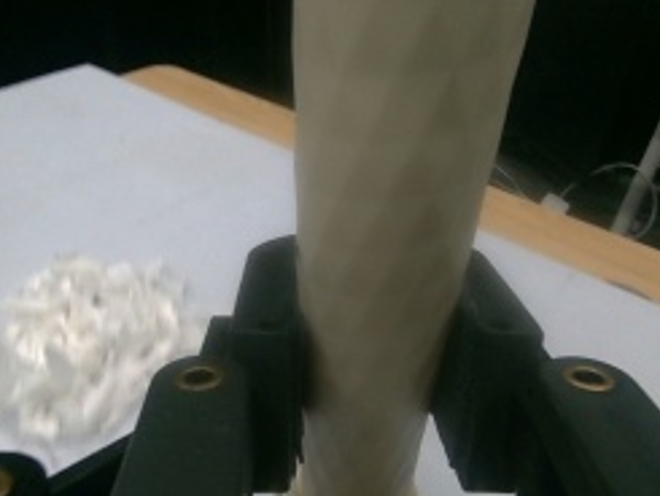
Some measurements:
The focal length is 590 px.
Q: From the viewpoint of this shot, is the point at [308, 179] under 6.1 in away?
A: Yes.
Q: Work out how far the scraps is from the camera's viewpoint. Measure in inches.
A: 10.8 in.
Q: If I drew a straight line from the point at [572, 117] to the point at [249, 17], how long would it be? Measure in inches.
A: 36.9 in.
